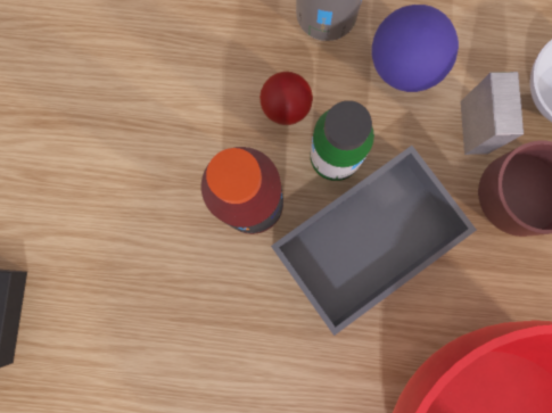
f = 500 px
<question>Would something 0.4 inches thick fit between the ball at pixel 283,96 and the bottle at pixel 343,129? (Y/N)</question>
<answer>Y</answer>
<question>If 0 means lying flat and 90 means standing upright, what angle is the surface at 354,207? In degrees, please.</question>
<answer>approximately 0 deg</answer>
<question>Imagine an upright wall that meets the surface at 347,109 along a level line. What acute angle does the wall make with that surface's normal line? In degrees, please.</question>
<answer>approximately 0 deg</answer>
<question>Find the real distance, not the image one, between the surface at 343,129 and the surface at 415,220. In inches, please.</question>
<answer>approximately 5.0 inches</answer>
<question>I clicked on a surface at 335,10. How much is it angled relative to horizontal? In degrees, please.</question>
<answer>approximately 90 deg</answer>
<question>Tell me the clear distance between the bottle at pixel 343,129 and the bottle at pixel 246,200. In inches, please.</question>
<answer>approximately 1.3 inches</answer>
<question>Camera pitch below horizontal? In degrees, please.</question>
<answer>approximately 83 deg</answer>
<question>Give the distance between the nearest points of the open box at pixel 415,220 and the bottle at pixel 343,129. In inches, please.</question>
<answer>approximately 0.4 inches</answer>
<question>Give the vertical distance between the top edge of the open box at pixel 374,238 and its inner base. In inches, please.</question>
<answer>approximately 1.0 inches</answer>
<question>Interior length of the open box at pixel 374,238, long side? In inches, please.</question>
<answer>approximately 4.9 inches</answer>
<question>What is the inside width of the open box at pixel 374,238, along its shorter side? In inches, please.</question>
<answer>approximately 2.8 inches</answer>
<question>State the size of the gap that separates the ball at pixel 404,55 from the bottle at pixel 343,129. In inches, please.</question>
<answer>approximately 1.8 inches</answer>
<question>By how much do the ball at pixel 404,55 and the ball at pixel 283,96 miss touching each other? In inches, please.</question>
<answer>approximately 2.1 inches</answer>
